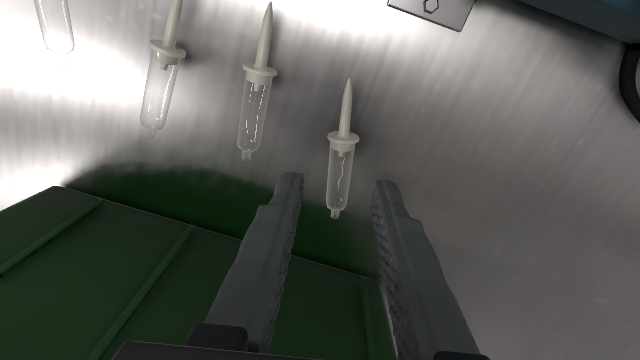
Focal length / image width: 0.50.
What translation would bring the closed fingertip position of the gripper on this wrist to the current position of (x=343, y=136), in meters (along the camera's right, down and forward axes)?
(0.004, -0.029, 0.012)

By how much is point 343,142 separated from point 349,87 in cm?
2.8

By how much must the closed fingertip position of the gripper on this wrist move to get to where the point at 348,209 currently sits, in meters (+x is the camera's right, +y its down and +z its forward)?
(0.009, 0.013, 0.043)

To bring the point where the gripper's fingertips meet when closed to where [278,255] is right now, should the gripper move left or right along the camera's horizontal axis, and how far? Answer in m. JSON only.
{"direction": "left", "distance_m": 0.022}

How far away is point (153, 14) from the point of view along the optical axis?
0.171m

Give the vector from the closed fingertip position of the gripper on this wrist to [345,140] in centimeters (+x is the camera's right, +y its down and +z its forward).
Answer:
(0.5, -2.7, 0.8)

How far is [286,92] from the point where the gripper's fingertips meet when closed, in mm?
63

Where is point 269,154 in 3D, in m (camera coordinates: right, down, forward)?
(-0.030, -0.015, 0.199)

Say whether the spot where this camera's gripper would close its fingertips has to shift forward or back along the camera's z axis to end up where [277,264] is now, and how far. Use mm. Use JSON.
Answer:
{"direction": "back", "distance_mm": 70}

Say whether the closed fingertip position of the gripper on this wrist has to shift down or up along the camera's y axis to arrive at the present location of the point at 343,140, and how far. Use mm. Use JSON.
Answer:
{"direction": "up", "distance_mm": 27}

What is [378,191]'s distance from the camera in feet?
0.497

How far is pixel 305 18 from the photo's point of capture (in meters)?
0.168

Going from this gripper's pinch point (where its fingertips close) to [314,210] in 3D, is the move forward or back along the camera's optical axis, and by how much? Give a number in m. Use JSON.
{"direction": "forward", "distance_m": 0.045}

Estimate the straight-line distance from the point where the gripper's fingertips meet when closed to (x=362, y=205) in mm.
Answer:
46

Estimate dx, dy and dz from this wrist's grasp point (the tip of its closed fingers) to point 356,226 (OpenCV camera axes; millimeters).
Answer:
(15, 25, 48)

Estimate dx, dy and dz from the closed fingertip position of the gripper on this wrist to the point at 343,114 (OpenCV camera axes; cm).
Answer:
(0.3, -4.0, 0.7)

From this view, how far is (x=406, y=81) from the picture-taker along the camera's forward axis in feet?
0.584

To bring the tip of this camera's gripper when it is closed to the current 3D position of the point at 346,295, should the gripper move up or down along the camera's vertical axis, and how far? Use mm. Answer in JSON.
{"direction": "down", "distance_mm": 66}
